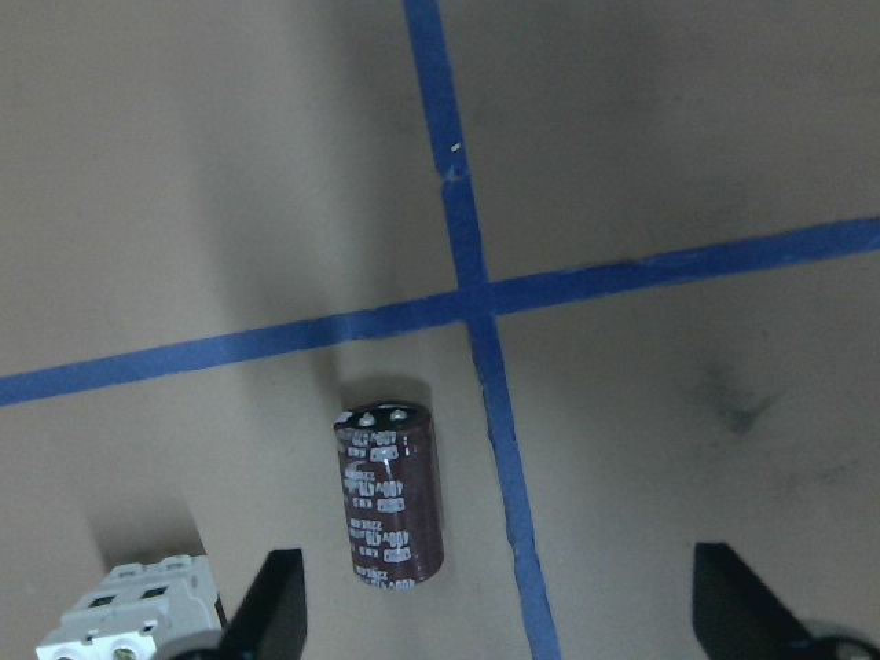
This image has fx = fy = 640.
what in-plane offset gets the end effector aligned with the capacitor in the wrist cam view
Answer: 2.8 centimeters left, 0.7 centimeters up
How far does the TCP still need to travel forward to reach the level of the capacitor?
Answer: 2.8 centimeters
